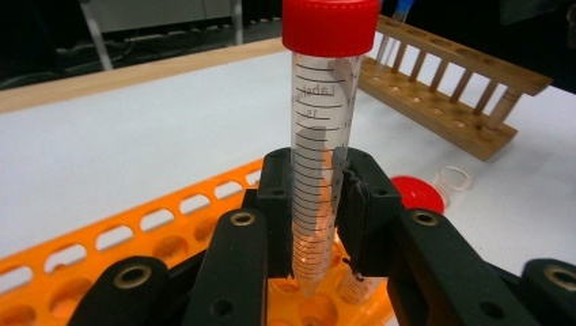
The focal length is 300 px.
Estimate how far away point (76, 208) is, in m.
0.226
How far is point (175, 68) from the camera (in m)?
0.449
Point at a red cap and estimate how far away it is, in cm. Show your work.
Position in the image: (329, 26)
Edge pixels: (283, 28), (375, 28)
Span in the image = 375 - 283 = 92 px
Real span: about 1.9 cm
Depth = focal length * real span / span in the image = 300 * 1.9 / 92 = 6.2 cm
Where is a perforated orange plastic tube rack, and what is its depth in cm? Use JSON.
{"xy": [162, 230], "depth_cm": 16.3}
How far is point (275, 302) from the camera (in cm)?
13.8
